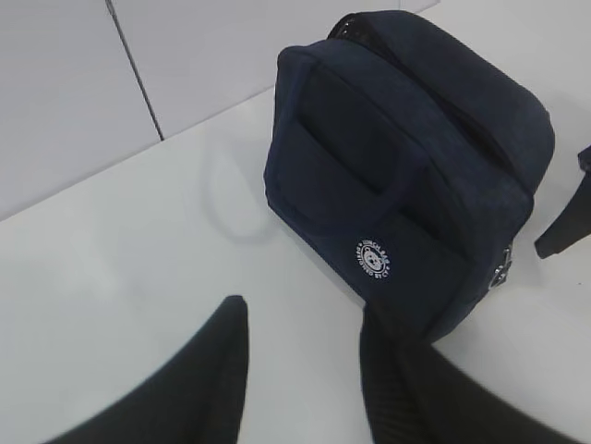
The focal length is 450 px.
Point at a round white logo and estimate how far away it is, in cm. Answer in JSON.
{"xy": [372, 258], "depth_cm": 37.1}
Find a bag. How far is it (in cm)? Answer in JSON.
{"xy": [411, 153], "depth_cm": 29.5}
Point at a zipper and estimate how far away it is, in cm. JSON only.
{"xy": [354, 28], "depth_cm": 37.0}
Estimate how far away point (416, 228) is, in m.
0.319
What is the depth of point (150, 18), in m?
0.473
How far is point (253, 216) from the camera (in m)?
0.493
